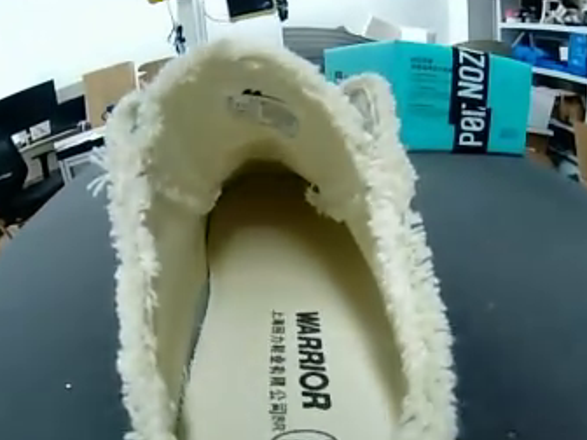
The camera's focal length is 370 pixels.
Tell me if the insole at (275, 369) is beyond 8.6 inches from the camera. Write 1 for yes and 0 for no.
0

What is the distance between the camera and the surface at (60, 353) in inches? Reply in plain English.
The range from the camera to the surface at (60, 353) is 6.0 inches.

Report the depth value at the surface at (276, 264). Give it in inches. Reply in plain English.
From the viewpoint of this photo, the surface at (276, 264) is 5.5 inches away.

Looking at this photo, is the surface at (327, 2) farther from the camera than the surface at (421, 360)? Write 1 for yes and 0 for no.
1

